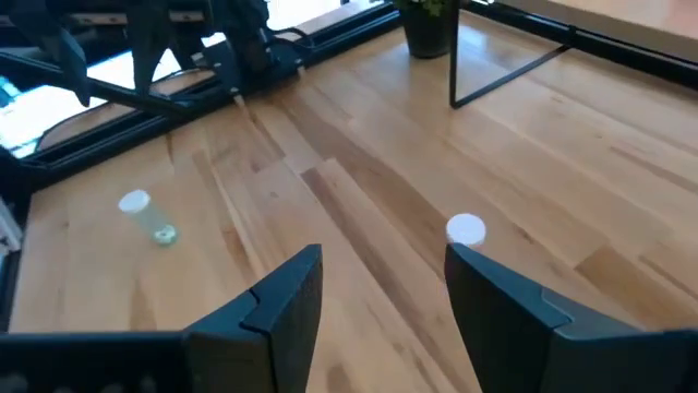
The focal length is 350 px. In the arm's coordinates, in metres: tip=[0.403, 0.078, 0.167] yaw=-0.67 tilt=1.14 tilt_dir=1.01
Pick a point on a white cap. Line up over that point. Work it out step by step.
White cap: pixel (466, 230)
Spot straight below the gripper: below the image
Gap right in the image ≈ 0.042 m
Gap up in the image ≈ 0.091 m
Image right, in the arm's axes = (cos(yaw), sin(yaw)) = (cos(-0.67), sin(-0.67)) = (0.784, -0.621)
Image up, in the arm's axes = (-sin(yaw), cos(yaw)) = (0.621, 0.784)
Move = gap right * image right + gap up * image up = 0.042 * (0.784, -0.621) + 0.091 * (0.621, 0.784) = (0.089, 0.045) m
Goal = tip + move = (0.403, 0.078) + (0.089, 0.045) = (0.492, 0.123) m
Length of the move = sqrt(0.089^2 + 0.045^2) = 0.100 m
Lined up before the move (within 0.02 m)? 0.100 >= 0.02, so no
